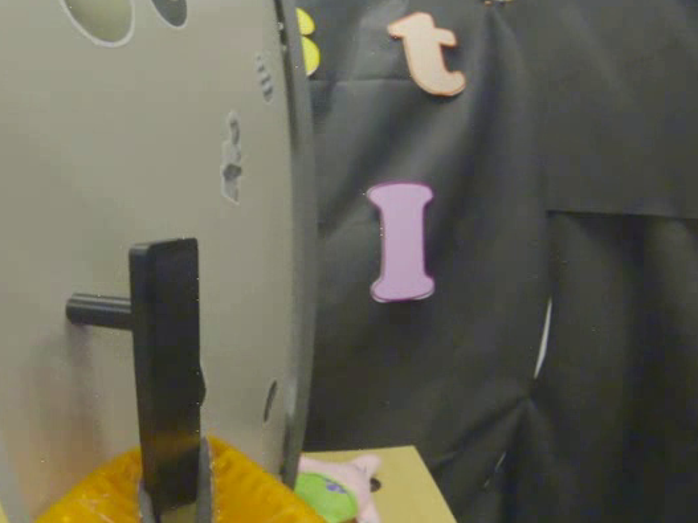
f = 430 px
Q: Given 2000 mm, is the point at <526, 359> nearer the camera than that?
(A) Yes
(B) No
A: (A)
Q: depth from camera for the point at <462, 93>
(A) 553 mm
(B) 920 mm
(C) 332 mm
(D) 1531 mm
A: (B)
Q: camera to the point at <419, 36> distance pls
(A) 894 mm
(B) 561 mm
(C) 1423 mm
A: (A)
Q: If you stretched a string from the point at <334, 137> straight to the point at <462, 93>, how long would it be?
(A) 361 mm
(B) 92 mm
(C) 182 mm
A: (A)
Q: Estimate depth: the point at <478, 164>.
(A) 6418 mm
(B) 3377 mm
(C) 1777 mm
(D) 935 mm
A: (D)
